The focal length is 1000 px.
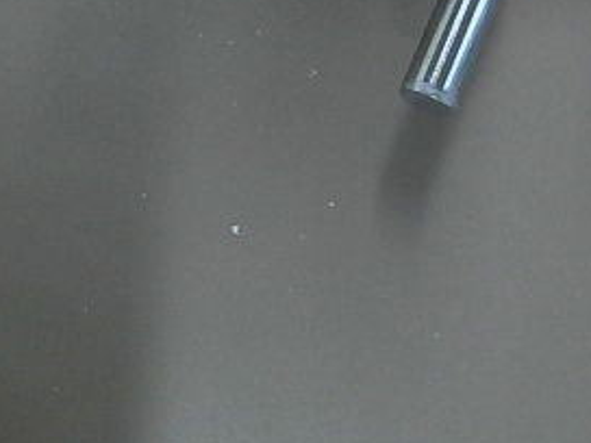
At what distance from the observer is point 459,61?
326 millimetres

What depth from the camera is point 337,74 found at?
0.379 metres

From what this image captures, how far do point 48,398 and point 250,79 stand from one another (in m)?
0.142

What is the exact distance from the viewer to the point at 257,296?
0.379 metres

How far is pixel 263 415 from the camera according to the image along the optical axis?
381 mm

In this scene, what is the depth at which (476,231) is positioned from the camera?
384mm

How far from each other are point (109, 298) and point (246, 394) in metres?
0.062

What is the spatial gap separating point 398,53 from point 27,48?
141 mm

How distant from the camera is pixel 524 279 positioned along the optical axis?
0.385 m

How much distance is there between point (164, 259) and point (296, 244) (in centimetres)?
5.0

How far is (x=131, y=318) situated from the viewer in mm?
377

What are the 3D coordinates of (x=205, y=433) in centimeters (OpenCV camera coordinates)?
(-3.4, 7.8, 38.0)

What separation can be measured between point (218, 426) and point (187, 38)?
14.6 centimetres

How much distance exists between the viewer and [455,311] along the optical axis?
0.384 m

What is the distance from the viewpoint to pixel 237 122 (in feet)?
1.236

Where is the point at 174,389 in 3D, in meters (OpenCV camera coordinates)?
(-0.045, 0.062, 0.379)

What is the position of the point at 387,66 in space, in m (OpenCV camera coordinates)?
(0.035, -0.058, 0.379)

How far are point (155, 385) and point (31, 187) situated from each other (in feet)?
0.286
